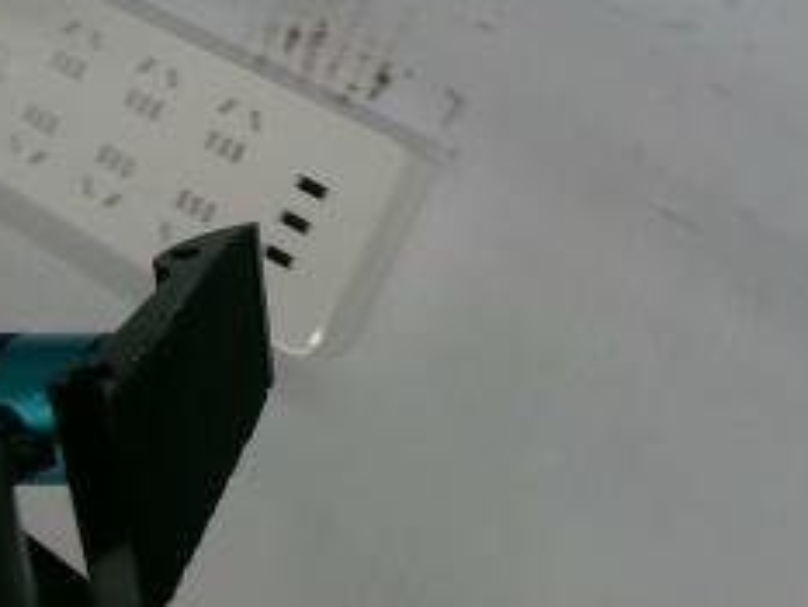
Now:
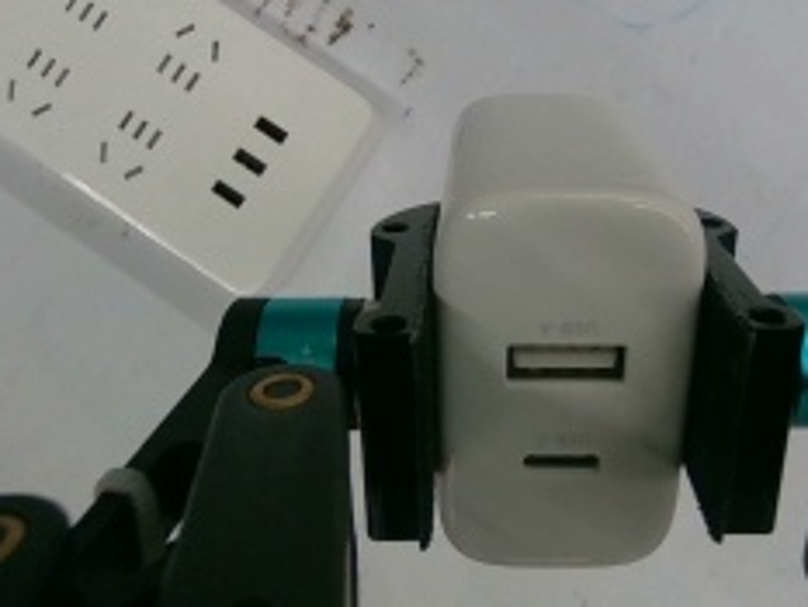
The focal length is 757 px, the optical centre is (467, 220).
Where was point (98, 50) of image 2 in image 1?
[156, 137]
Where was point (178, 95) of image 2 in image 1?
[226, 167]
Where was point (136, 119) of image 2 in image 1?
[192, 196]
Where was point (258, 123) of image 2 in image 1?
[299, 182]
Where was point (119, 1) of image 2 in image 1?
[171, 90]
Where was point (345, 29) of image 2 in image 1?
[383, 82]
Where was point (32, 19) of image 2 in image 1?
[101, 119]
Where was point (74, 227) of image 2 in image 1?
hidden
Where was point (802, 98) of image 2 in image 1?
out of view
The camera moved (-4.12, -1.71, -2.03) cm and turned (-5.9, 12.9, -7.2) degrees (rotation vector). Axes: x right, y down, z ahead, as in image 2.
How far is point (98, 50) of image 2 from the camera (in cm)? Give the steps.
In image 1: (156, 137)
Lens distortion: small
Corrected for the turn = (156, 137) rotated by (5.9, -12.9, 7.2) degrees = (-56, -16)
Disparity in x = -56 − 98 = -154 px
Pixels from centre = -56 − 467 = -523 px
Depth = (focal length × move right − pixels from centre × move ahead) ÷ disparity = (757 × (-4.12) − (-523) × (-2.03)) ÷ (-154) = (-3118.84 − 1061.69) ÷ (-154) = -4180.53 ÷ (-154) = 27.1 cm
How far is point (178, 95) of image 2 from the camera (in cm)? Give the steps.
In image 1: (226, 167)
Lens distortion: small
Corrected for the turn = (226, 167) rotated by (5.9, -12.9, 7.2) degrees = (30, 32)
Disparity in x = 30 − 178 = -148 px
Pixels from centre = 30 − 467 = -437 px
Depth = (focal length × move right − pixels from centre × move ahead) ÷ disparity = (757 × (-4.12) − (-437) × (-2.03)) ÷ (-148) = (-3118.84 − 887.11) ÷ (-148) = -4005.95 ÷ (-148) = 27.1 cm
